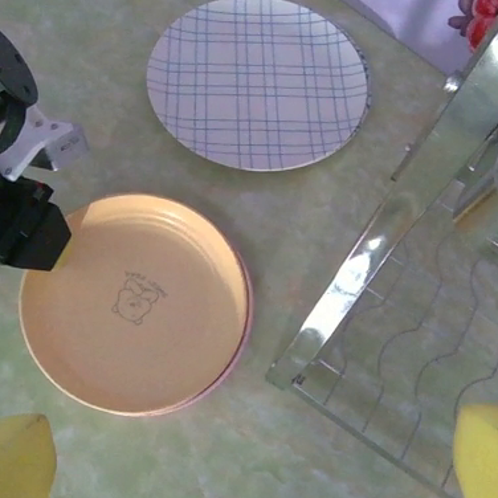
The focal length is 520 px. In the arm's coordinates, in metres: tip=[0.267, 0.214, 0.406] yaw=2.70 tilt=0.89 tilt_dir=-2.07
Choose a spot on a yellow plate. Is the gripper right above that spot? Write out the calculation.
Yellow plate: pixel (137, 302)
Where the gripper would land: (224, 475)
Gap right in the image ~ -0.084 m
Gap up in the image ~ 0.153 m
Image right, in the arm's axes = (cos(yaw), sin(yaw)) = (cos(2.70), sin(2.70)) = (-0.904, 0.427)
Image up, in the arm's axes = (-sin(yaw), cos(yaw)) = (-0.427, -0.904)
Move = gap right * image right + gap up * image up = -0.084 * (-0.904, 0.427) + 0.153 * (-0.427, -0.904) = (0.011, -0.174) m
Goal = tip + move = (0.267, 0.214) + (0.011, -0.174) = (0.278, 0.040) m
Distance to move = sqrt(0.011**2 + (-0.174)**2) = 0.174 m
Lined up (within 0.02 m)? 0.174 >= 0.02, so no
